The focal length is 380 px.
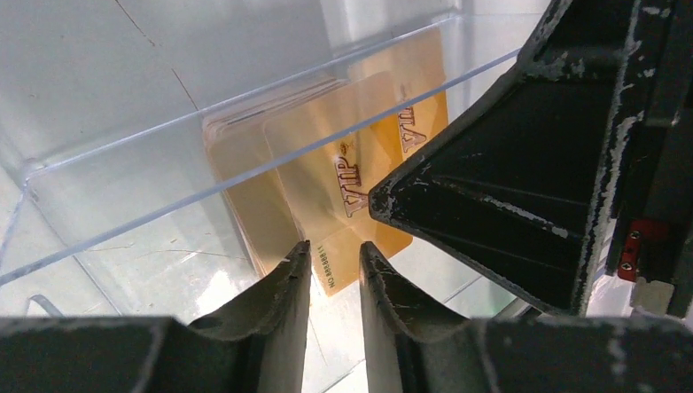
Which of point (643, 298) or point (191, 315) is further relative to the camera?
point (191, 315)

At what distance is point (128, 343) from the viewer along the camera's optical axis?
0.03 meters

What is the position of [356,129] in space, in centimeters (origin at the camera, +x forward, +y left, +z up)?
(14.1, -0.4, 2.4)

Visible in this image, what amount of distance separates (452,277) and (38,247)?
0.24 m

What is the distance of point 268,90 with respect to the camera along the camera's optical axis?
0.15 metres

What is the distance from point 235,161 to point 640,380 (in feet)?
0.37

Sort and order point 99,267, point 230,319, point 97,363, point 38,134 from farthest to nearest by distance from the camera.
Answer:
point 99,267, point 38,134, point 230,319, point 97,363

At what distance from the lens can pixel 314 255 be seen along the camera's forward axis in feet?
0.51

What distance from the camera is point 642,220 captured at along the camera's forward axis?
9.5 cm

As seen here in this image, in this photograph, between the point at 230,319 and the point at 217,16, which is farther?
the point at 217,16

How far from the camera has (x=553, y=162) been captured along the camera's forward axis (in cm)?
10.1

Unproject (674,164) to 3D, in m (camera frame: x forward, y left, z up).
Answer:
(0.084, -0.072, 0.007)

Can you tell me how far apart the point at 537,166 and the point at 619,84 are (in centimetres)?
3.3

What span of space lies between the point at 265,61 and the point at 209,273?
3.59 inches

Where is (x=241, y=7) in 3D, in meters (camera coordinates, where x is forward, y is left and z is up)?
(0.131, 0.036, 0.065)

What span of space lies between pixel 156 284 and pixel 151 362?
137 millimetres

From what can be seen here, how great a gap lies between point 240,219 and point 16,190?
0.07 m

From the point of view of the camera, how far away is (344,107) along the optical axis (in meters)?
0.14

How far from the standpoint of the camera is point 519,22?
8.28 inches

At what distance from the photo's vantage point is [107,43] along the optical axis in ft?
0.37

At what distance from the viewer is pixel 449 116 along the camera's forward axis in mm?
206

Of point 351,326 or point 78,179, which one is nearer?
point 78,179

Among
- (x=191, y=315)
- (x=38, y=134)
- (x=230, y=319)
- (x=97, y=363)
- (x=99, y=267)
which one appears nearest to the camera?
(x=97, y=363)
